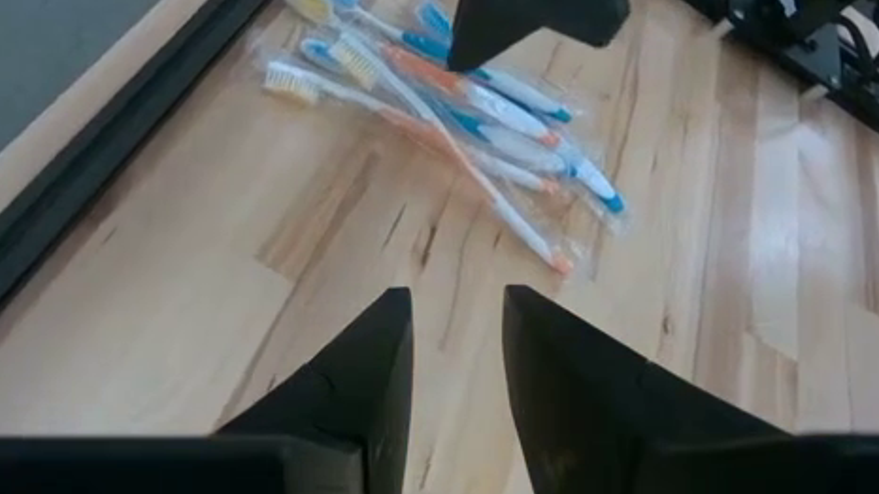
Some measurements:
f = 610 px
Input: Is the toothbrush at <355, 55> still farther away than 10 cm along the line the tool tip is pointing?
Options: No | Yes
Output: Yes
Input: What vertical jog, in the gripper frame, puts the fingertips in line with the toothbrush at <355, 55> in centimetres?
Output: Up: 1.5 cm.
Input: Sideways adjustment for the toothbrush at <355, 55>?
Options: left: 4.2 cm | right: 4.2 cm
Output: left: 4.2 cm
